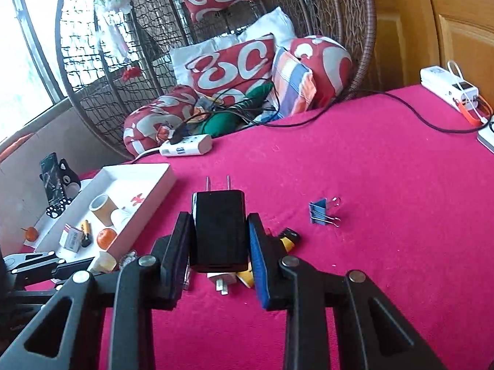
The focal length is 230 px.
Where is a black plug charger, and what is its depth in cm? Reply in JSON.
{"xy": [219, 241], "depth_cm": 10.8}
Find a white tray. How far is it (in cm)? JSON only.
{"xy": [122, 182], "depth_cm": 52.9}
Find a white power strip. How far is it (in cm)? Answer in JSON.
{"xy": [195, 144], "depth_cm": 48.2}
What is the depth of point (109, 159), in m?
0.92
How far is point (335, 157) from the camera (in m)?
0.31
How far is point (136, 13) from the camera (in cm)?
82.6
